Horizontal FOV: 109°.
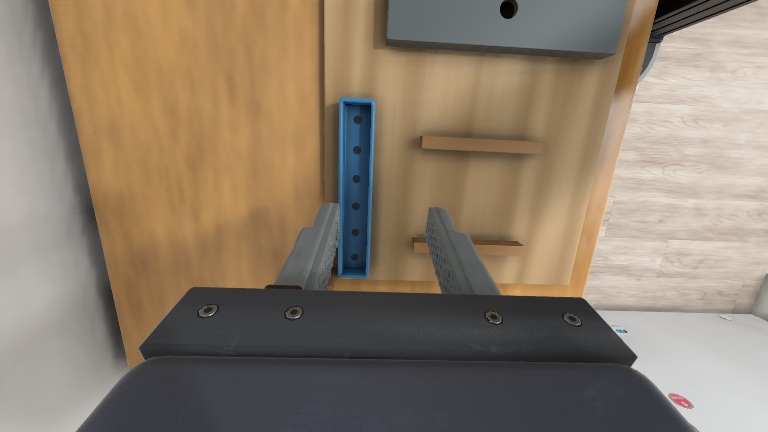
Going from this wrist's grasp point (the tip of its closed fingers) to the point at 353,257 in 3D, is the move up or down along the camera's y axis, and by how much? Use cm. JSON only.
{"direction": "down", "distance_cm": 3.6}

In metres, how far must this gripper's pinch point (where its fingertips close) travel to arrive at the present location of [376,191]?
0.083

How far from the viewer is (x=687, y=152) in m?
1.100

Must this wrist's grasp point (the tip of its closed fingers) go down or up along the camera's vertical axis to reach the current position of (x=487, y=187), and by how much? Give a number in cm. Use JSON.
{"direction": "up", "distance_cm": 2.8}

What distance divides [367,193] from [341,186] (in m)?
0.026

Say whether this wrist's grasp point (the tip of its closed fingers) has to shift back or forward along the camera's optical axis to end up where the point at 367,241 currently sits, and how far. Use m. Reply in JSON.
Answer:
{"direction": "forward", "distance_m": 0.072}

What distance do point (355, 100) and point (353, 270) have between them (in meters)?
0.145

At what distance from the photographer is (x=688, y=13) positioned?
62.6 centimetres

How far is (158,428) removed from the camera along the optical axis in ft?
0.146

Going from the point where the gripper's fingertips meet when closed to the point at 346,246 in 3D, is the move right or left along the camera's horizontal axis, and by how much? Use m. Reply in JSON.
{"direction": "left", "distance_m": 0.034}

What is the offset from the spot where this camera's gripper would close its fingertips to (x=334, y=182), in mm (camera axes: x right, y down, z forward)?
(-43, -32, 76)

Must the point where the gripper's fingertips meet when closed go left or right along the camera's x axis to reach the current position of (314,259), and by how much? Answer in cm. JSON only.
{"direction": "left", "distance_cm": 2.7}

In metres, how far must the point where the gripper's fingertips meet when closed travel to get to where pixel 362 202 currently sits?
0.081

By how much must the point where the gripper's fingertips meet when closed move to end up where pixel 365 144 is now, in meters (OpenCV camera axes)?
(-0.015, -0.062, 0.065)

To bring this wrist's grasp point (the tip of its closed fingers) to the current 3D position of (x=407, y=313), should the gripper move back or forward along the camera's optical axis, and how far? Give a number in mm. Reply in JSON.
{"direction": "back", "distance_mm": 94}

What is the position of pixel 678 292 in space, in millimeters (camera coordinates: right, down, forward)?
(1349, 350, 1260)

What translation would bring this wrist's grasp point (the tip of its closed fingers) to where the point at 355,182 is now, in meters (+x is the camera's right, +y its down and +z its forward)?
(-0.024, -0.031, 0.072)

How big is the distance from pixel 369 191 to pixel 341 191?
23 millimetres

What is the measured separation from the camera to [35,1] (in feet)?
0.714

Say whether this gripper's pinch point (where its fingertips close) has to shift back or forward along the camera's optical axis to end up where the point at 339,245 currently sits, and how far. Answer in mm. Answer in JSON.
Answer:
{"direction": "forward", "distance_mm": 72}
